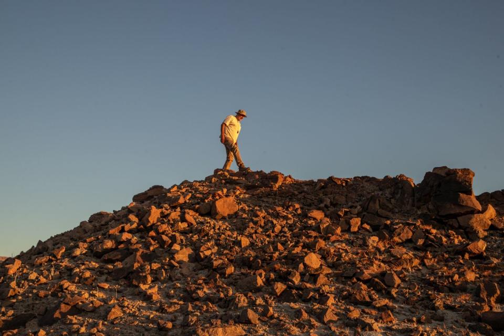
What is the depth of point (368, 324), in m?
7.227
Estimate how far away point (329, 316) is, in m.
7.402
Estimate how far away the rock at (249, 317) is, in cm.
725.8
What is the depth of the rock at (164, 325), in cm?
719.5
